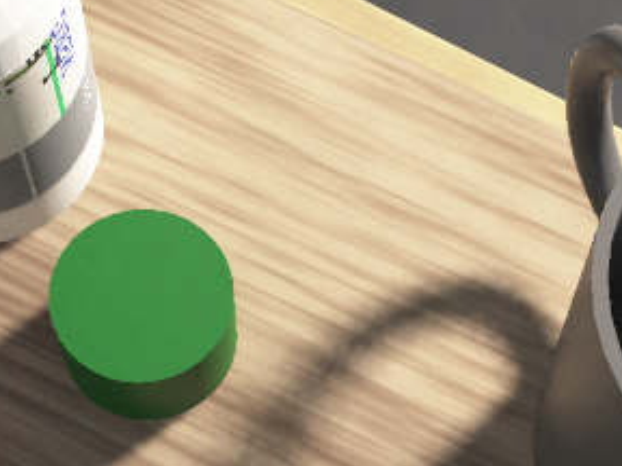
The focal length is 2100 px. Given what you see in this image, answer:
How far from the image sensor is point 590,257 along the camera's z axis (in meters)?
0.383

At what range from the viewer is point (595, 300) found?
0.375 meters

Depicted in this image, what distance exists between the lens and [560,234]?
49.2 centimetres

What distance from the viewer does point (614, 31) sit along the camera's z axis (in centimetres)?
41.9

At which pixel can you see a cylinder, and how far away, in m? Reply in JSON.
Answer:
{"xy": [143, 313], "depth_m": 0.455}

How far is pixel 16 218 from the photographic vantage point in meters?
0.482
